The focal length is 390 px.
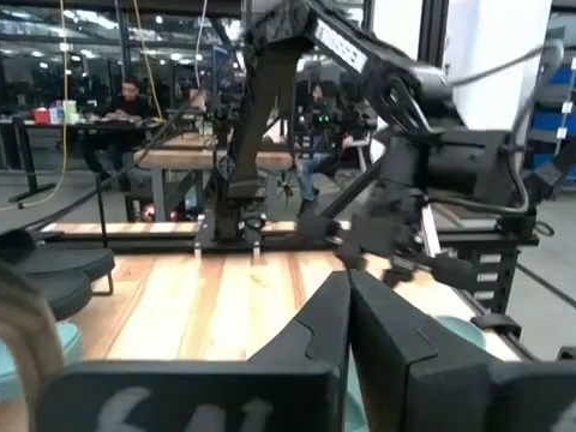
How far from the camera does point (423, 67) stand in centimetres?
38.8

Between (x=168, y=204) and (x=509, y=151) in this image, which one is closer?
(x=509, y=151)

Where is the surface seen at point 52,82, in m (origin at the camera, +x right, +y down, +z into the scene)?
(-2.534, -1.443, 4.365)

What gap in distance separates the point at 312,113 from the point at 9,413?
2.123 meters

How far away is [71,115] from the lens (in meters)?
3.915

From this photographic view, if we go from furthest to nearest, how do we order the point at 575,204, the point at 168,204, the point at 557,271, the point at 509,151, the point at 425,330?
the point at 575,204 → the point at 557,271 → the point at 168,204 → the point at 509,151 → the point at 425,330

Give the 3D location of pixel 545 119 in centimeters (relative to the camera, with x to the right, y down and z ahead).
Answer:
(311.1, -116.9, 446.3)

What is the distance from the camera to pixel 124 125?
3828 millimetres

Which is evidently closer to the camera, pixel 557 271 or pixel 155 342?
pixel 155 342

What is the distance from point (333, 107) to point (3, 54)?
3.975 meters

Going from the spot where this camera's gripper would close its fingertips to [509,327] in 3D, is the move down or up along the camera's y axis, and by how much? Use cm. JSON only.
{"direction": "down", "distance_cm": 12.8}

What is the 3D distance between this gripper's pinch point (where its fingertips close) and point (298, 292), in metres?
0.508

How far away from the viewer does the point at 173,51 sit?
14.142 ft

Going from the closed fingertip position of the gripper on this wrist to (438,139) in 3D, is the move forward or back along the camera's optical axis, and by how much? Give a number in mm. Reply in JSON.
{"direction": "forward", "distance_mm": 254}

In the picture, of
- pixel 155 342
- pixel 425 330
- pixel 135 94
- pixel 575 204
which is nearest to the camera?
pixel 425 330

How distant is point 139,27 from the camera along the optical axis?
421.1 cm

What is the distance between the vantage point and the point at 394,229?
0.346 meters

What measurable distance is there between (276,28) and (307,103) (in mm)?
1849

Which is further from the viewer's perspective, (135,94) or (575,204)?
(575,204)

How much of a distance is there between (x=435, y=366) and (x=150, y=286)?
0.623m

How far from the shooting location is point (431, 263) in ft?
1.216

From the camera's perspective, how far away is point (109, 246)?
2.452ft

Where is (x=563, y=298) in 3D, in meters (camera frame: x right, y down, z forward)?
(1.703, 0.509, 2.262)

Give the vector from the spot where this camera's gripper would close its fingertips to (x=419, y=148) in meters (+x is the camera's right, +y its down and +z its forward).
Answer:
(0.112, -0.087, 0.269)

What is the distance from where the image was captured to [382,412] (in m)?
0.072

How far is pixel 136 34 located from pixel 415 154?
4.691 metres
